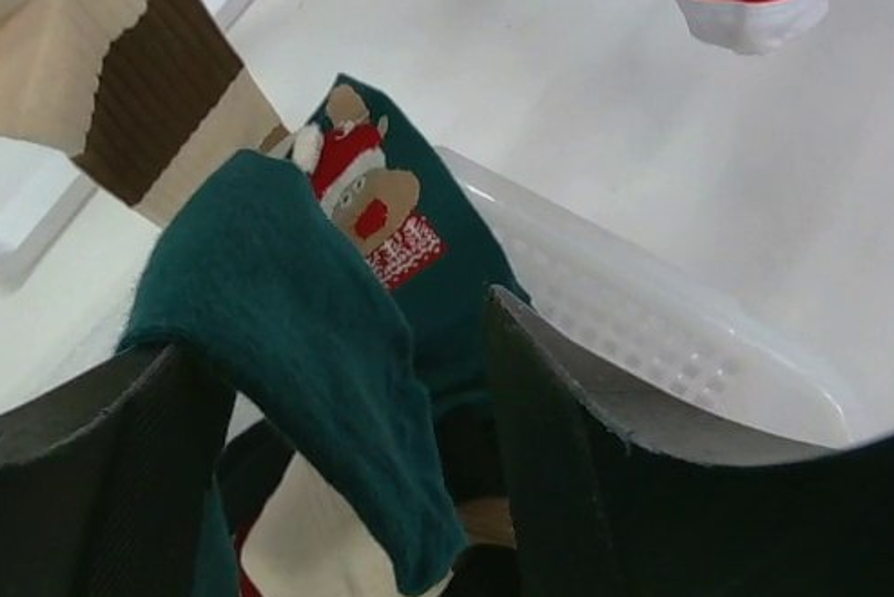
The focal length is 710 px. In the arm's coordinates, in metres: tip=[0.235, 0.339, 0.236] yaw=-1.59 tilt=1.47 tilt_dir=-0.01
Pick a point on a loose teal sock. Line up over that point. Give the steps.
Loose teal sock: at (303, 302)
Where the gripper would land: (361, 335)
Offset right in the image: about -0.011 m
Offset up in the image: about 0.001 m
Image right, in the arm's axes = (cos(yaw), sin(yaw)) = (cos(-1.59), sin(-1.59)) = (-0.019, -1.000)
Image up, in the arm's axes = (-sin(yaw), cos(yaw)) = (1.000, -0.019)
Move = offset right * image right + offset up * image up = -0.011 * (-0.019, -1.000) + 0.001 * (1.000, -0.019) = (0.001, 0.011) m
Target = tip + move = (0.235, 0.339) + (0.001, 0.011) = (0.236, 0.350) m
Length of the move = sqrt(0.001^2 + 0.011^2) = 0.011 m
Lined up already (within 0.02 m)? 0.011 < 0.02, so yes
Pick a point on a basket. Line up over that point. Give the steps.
Basket: at (693, 356)
Where the gripper would land: (361, 335)
Offset right in the image: about 0.120 m
Offset up in the image: about 0.039 m, after correcting for the viewing angle (in raw pixels, the point is below the landing spot)
Image right, in the arm's axes = (cos(yaw), sin(yaw)) = (cos(-1.59), sin(-1.59)) = (-0.019, -1.000)
Image up, in the arm's axes = (-sin(yaw), cos(yaw)) = (1.000, -0.019)
Move = offset right * image right + offset up * image up = 0.120 * (-0.019, -1.000) + 0.039 * (1.000, -0.019) = (0.037, -0.121) m
Target = tip + move = (0.235, 0.339) + (0.037, -0.121) = (0.272, 0.218) m
Length of the move = sqrt(0.037^2 + (-0.121)^2) = 0.127 m
Lined up already (within 0.02 m)? 0.127 >= 0.02, so no
